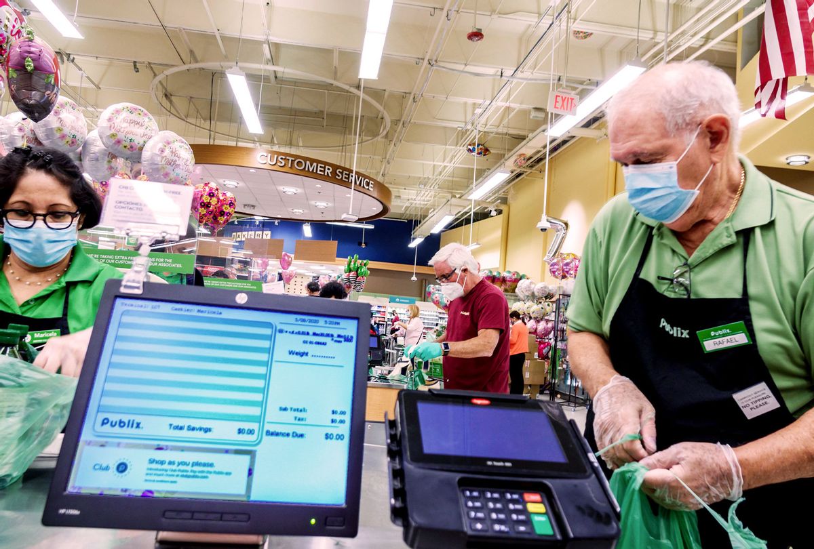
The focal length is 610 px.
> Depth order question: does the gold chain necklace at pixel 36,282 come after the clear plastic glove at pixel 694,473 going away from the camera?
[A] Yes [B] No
[A]
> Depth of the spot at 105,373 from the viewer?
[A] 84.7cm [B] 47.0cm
[A]
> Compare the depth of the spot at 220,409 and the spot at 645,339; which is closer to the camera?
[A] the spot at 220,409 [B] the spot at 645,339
[A]
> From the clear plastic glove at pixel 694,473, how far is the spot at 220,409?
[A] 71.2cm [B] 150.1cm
[A]
